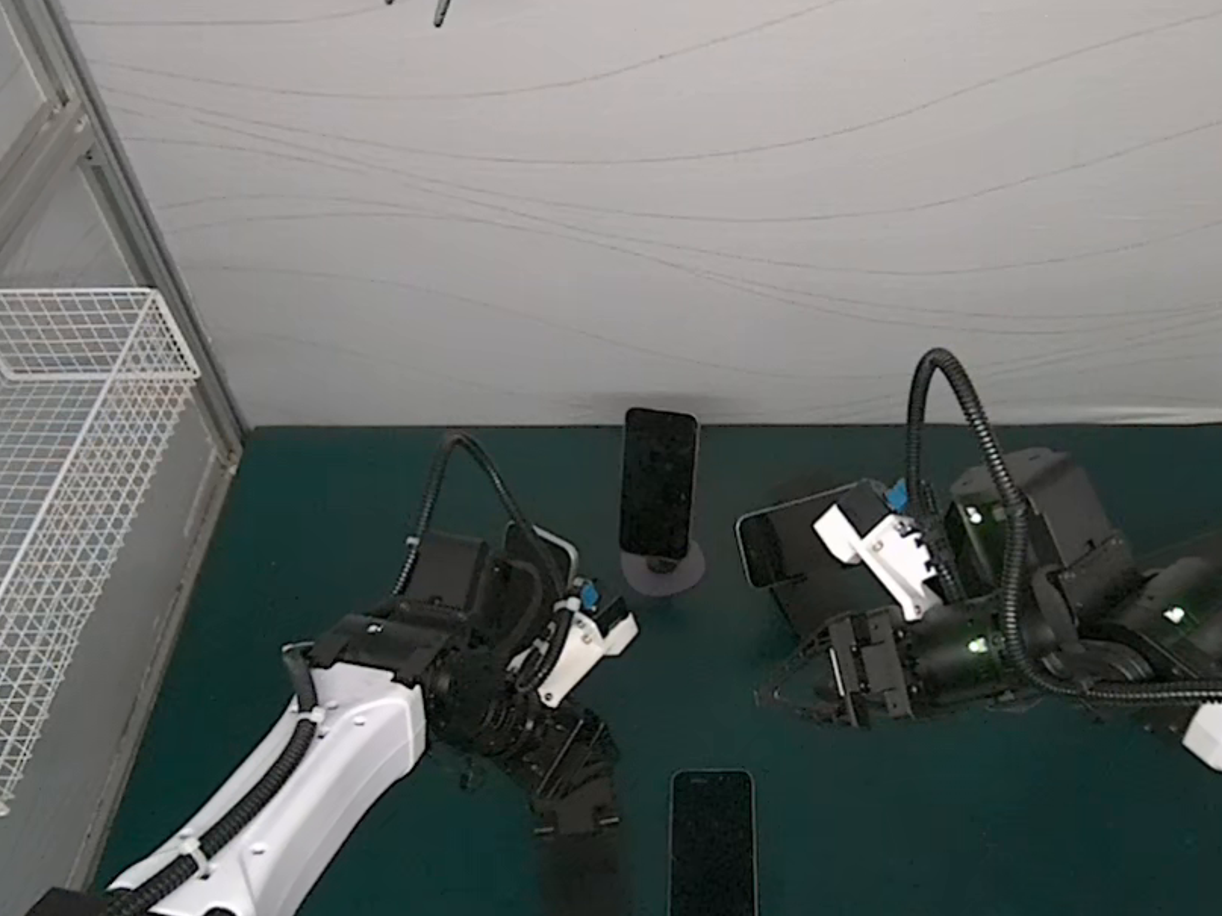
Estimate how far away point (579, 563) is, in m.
0.895
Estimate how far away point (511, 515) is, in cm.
79.6
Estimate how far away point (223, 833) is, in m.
0.474
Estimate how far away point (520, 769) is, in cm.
76.1
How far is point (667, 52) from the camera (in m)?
0.936
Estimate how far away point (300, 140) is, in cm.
99.9
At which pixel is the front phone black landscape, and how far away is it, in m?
(720, 869), 0.900 m
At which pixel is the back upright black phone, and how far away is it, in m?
(657, 473), 1.055 m
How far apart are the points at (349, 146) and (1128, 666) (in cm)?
82.6
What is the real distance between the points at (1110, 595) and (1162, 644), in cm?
6.5
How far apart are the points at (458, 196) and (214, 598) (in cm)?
47.9
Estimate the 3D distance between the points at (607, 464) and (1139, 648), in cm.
62.3
